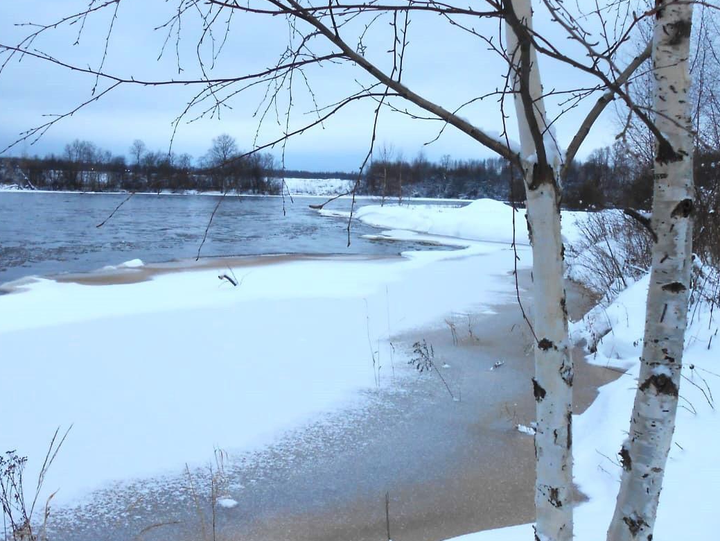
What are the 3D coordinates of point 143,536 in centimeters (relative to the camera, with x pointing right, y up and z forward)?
(-125, -154, 369)

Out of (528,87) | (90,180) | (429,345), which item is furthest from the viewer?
(90,180)

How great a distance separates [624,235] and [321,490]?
9.98 m

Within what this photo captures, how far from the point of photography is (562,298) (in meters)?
1.48

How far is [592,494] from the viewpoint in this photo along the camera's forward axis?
410cm

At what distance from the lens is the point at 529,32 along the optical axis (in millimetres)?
1307

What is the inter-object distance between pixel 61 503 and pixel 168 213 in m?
35.1

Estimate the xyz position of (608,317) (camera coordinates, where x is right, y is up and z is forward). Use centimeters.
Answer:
(300, -57, 823)

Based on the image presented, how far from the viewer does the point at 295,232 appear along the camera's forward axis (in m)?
27.8

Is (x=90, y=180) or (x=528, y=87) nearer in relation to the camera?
(x=528, y=87)

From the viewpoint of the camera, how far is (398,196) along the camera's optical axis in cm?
195

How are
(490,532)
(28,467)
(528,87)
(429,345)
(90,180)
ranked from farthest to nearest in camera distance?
(90,180), (429,345), (28,467), (490,532), (528,87)

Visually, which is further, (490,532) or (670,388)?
(490,532)

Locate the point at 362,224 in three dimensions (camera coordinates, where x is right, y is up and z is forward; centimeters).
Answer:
(6, 242, 3415)

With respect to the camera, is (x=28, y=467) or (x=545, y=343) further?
(x=28, y=467)

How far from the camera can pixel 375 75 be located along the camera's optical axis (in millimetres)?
1402

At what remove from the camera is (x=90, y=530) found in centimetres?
371

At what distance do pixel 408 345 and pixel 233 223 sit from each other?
24675 mm

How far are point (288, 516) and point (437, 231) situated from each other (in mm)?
25363

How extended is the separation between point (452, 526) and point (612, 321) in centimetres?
488

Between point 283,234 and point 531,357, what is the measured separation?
63.4 ft

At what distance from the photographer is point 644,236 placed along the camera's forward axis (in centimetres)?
1135

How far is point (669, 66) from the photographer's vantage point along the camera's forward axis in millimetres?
1457
